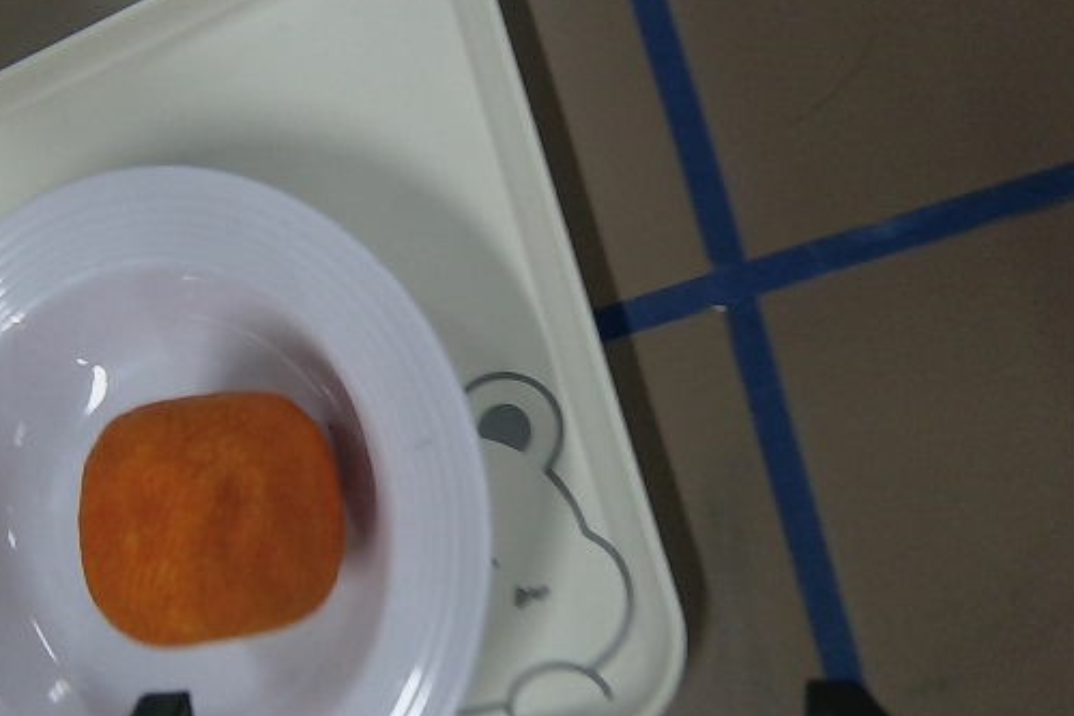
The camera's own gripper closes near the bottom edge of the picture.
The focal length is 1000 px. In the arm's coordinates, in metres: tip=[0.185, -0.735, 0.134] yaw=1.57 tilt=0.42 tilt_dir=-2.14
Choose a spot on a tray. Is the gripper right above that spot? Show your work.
Tray: pixel (336, 63)
Spot straight below the gripper: (633, 595)
Offset right in the image ≈ -0.085 m
Offset up in the image ≈ 0.167 m
Image right, in the arm's axes = (cos(yaw), sin(yaw)) = (cos(1.57), sin(1.57)) = (0.001, 1.000)
Image up, in the arm's axes = (-sin(yaw), cos(yaw)) = (-1.000, 0.001)
Move = offset right × image right + offset up × image up = -0.085 × (0.001, 1.000) + 0.167 × (-1.000, 0.001) = (-0.167, -0.085) m
Target = tip + move = (0.185, -0.735) + (-0.167, -0.085) = (0.018, -0.820) m
Length of the move = √((-0.167)² + (-0.085)²) = 0.187 m
Lined up (within 0.02 m)? 0.187 ≥ 0.02, so no
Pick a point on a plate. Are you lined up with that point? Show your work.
Plate: pixel (140, 284)
Spot straight below the gripper: (633, 595)
Offset right in the image ≈ -0.146 m
Offset up in the image ≈ 0.097 m
Image right, in the arm's axes = (cos(yaw), sin(yaw)) = (cos(1.57), sin(1.57)) = (0.001, 1.000)
Image up, in the arm's axes = (-sin(yaw), cos(yaw)) = (-1.000, 0.001)
Move = offset right × image right + offset up × image up = -0.146 × (0.001, 1.000) + 0.097 × (-1.000, 0.001) = (-0.097, -0.146) m
Target = tip + move = (0.185, -0.735) + (-0.097, -0.146) = (0.088, -0.881) m
Length of the move = √((-0.097)² + (-0.146)²) = 0.175 m
Lined up (within 0.02 m)? 0.175 ≥ 0.02, so no
